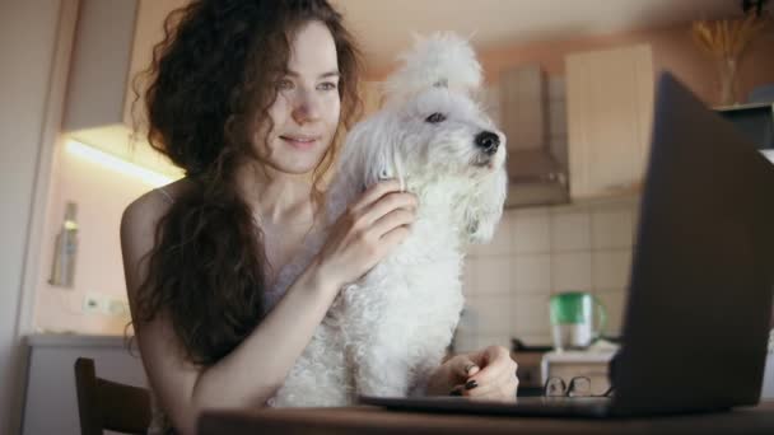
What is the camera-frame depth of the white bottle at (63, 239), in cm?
282.4
